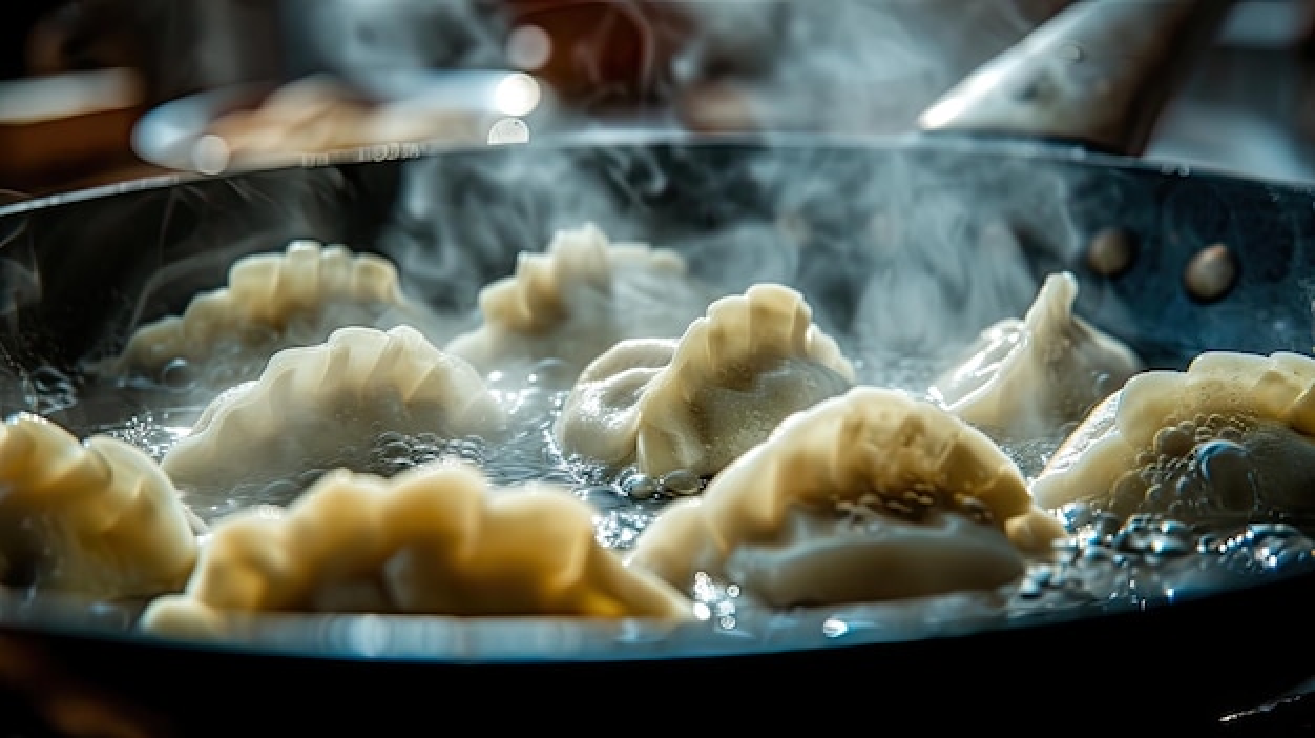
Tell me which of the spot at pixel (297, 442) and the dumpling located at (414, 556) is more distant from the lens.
The spot at pixel (297, 442), by depth.

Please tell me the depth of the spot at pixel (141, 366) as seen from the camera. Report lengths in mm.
Its depth is about 516 millimetres.

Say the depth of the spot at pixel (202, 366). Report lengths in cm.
Depth: 52 centimetres.

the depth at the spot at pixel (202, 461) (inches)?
Roughly 18 inches.

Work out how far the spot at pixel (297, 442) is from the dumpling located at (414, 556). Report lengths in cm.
Around 12 centimetres.

